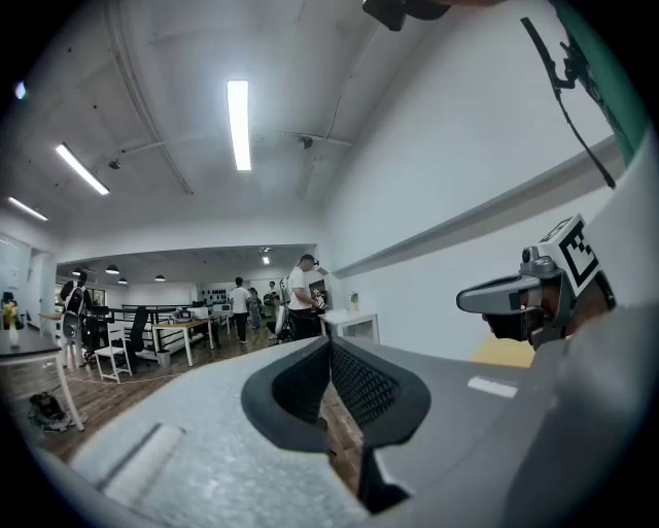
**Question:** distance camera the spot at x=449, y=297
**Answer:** Estimated at 1071 mm.

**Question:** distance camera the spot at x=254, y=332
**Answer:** Estimated at 4804 mm.

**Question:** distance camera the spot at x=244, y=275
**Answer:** Estimated at 5643 mm.

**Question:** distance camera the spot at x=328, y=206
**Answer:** Estimated at 3086 mm.

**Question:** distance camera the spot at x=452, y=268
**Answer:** Estimated at 1046 mm.

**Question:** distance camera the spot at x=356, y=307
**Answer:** Estimated at 2505 mm.

